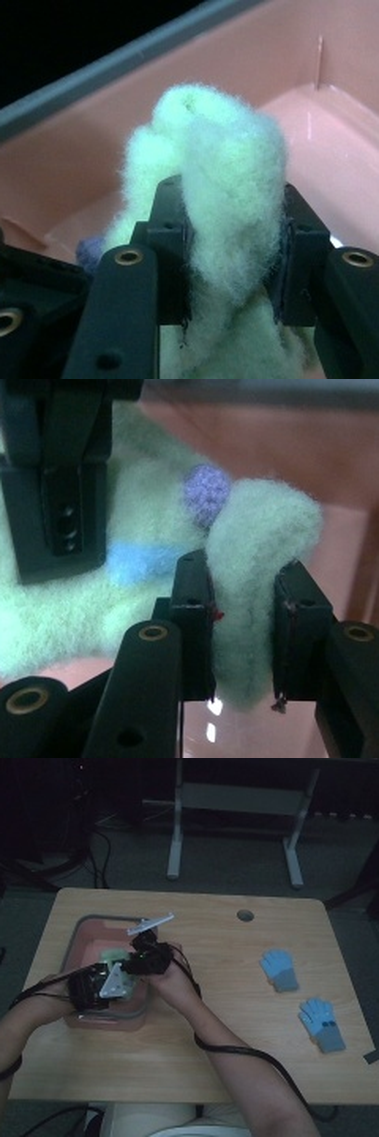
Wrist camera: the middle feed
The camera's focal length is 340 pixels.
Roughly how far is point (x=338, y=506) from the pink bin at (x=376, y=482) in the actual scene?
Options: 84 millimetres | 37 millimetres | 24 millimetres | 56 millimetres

37 millimetres

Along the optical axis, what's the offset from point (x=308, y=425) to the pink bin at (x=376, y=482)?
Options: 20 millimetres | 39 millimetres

20 millimetres

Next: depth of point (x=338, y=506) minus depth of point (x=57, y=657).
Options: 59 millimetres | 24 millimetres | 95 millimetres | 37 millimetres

59 millimetres

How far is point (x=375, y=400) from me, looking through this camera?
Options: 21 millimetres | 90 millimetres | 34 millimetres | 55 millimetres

90 millimetres

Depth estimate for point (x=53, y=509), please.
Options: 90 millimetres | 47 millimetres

90 millimetres

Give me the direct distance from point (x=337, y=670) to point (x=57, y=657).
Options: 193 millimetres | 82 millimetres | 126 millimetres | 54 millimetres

82 millimetres

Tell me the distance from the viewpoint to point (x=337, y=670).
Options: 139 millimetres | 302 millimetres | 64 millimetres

64 millimetres

